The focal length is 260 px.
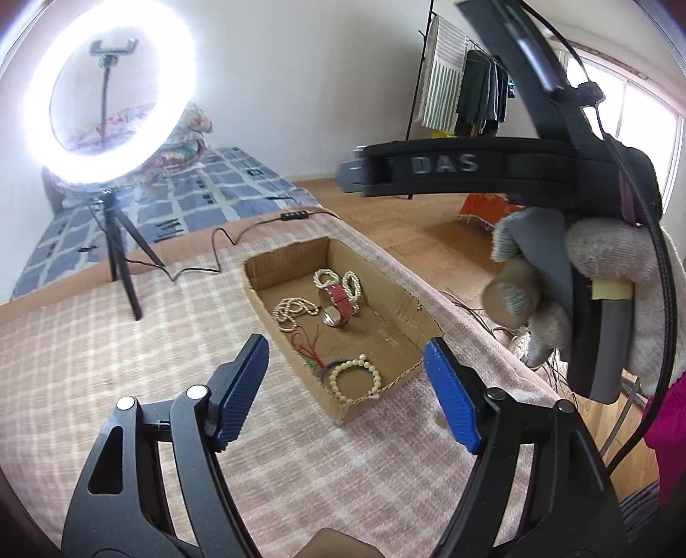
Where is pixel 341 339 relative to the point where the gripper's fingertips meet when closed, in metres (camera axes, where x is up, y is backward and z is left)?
(-0.058, -0.219, 0.003)

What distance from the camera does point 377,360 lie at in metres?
0.324

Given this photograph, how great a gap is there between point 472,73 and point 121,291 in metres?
2.499

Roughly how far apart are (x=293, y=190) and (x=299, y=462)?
0.766m

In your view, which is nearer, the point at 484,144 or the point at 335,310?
the point at 484,144

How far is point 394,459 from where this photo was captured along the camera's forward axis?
225 mm

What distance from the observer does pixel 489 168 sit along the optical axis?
0.070 m

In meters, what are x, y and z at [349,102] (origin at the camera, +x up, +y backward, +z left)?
(1.232, -1.659, -0.043)

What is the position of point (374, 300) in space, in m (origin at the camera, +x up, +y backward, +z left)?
(-0.045, -0.403, -0.047)

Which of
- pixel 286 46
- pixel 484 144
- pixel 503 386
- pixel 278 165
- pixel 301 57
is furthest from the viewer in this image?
pixel 278 165

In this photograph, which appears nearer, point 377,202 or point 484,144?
point 484,144

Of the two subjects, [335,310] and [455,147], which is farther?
[335,310]

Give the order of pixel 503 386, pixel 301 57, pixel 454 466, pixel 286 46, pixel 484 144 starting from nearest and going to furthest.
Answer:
pixel 484 144
pixel 454 466
pixel 503 386
pixel 286 46
pixel 301 57

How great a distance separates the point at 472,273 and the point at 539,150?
1226mm

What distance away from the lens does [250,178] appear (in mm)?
911

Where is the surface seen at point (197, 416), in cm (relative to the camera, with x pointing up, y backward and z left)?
(-4.5, -6.3, 4.5)

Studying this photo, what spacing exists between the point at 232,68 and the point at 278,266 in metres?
1.444

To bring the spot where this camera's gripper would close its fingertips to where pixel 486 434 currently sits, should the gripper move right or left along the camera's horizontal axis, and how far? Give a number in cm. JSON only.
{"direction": "right", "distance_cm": 4.4}

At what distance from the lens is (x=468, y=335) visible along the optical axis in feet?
1.243

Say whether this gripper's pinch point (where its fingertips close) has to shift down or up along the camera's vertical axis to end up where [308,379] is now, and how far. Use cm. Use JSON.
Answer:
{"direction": "down", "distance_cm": 7.8}

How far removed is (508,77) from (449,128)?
106.7cm

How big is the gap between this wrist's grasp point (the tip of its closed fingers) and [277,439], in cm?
18.7

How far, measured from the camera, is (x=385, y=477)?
0.685 feet

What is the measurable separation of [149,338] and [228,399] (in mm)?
328

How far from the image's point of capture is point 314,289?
0.424 metres

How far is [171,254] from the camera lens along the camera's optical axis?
1.476ft

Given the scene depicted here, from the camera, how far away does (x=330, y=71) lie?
1.429m
